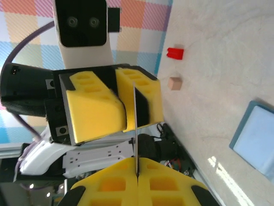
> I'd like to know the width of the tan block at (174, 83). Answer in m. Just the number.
0.041
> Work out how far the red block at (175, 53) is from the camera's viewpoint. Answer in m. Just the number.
0.504
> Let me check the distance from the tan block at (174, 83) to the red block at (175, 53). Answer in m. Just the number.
0.092
